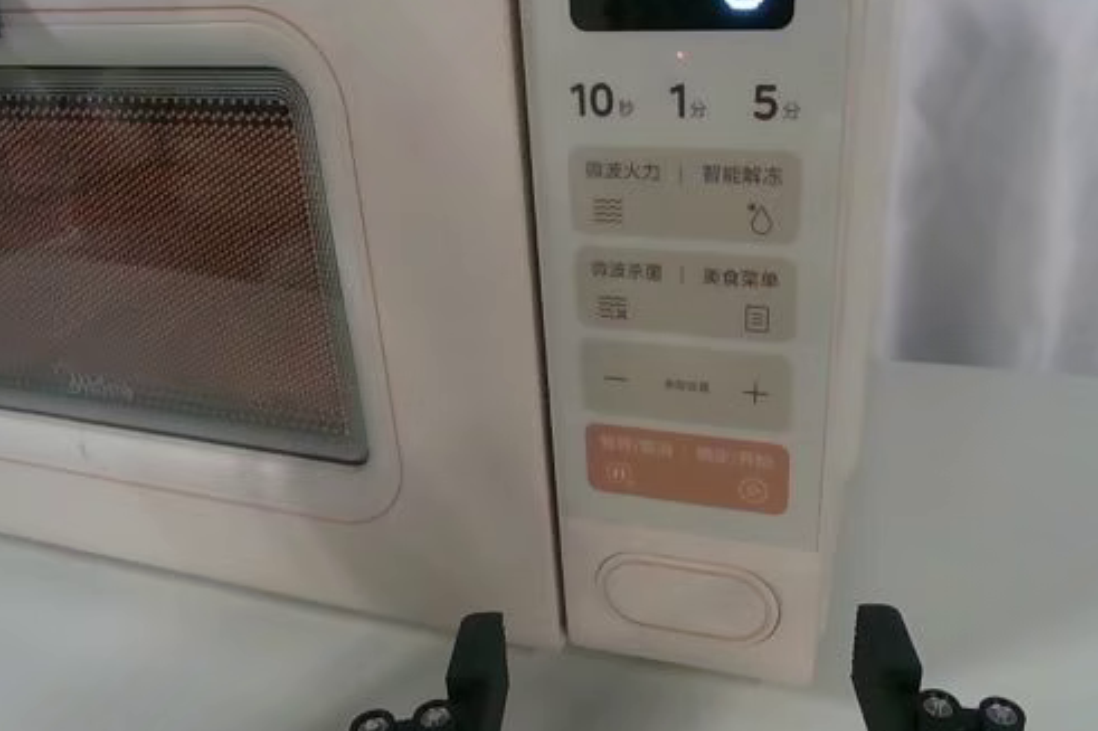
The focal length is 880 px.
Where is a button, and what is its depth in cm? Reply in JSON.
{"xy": [701, 600], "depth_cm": 26.8}
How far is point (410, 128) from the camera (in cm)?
23.2
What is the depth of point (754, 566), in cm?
25.7
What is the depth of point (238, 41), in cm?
23.6
